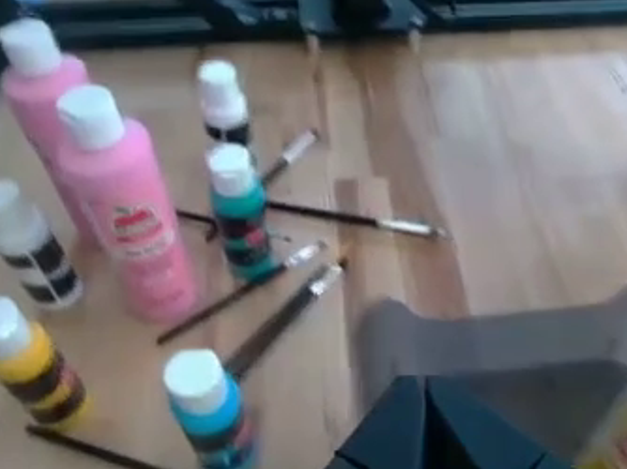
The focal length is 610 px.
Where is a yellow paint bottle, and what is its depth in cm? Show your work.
Location: (19, 355)
Endpoints: (3, 381), (51, 340)
Size in pixels = √((51 − 3)² + (381 − 340)²) = 63 px
Actual size ≈ 3.2 cm
Distance = focal length × actual size ÷ size in pixels = 610 × 3.2 ÷ 63 = 31.0 cm
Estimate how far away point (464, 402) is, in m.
0.091
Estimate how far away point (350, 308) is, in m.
0.433
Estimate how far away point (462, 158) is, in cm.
53.2
